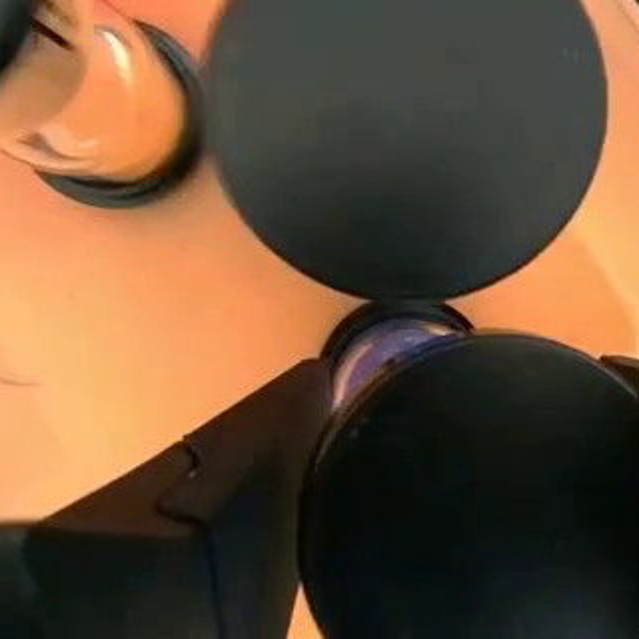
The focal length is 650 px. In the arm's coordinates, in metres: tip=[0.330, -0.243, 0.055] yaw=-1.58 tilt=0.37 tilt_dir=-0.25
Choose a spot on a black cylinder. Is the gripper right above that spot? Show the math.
Black cylinder: at (486, 490)
Spot straight below the gripper: (472, 388)
Gap right in the image ≈ -0.005 m (measured parallel to the ground, though from here the point appears right of the landing spot)
Gap up in the image ≈ -0.007 m
Image right, in the arm's axes = (cos(yaw), sin(yaw)) = (cos(-1.58), sin(-1.58)) = (-0.009, -1.000)
Image up, in the arm's axes = (-sin(yaw), cos(yaw)) = (1.000, -0.009)
Move = gap right * image right + gap up * image up = -0.005 * (-0.009, -1.000) + (-0.007) * (1.000, -0.009) = (-0.007, 0.005) m
Target = tip + move = (0.330, -0.243) + (-0.007, 0.005) = (0.323, -0.238) m
Length of the move = sqrt((-0.007)^2 + 0.005^2) = 0.009 m
Lined up (within 0.02 m)? 0.009 < 0.02, so yes
